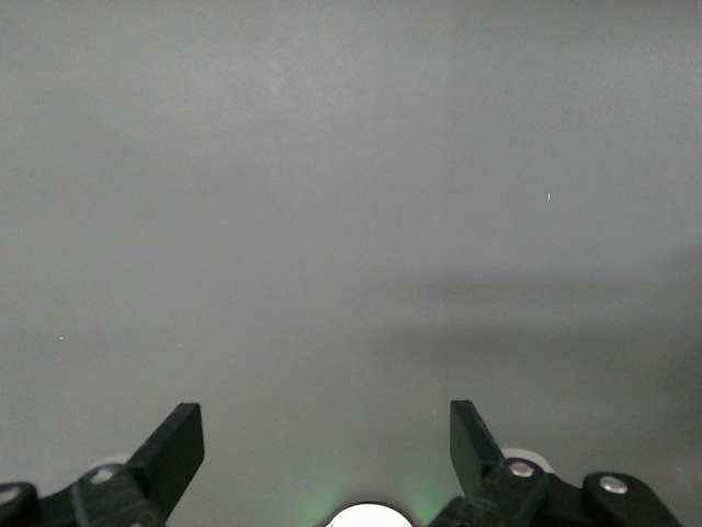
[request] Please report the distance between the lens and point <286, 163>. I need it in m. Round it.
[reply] 0.55 m from the camera.
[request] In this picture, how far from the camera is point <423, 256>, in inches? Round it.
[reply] It's roughly 22 in from the lens.
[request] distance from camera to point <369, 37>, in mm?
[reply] Point <369, 37> sits about 511 mm away.
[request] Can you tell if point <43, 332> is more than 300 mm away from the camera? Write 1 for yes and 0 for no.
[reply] 1
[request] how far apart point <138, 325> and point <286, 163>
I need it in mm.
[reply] About 328 mm.
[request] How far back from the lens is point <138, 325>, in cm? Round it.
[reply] Approximately 63 cm.
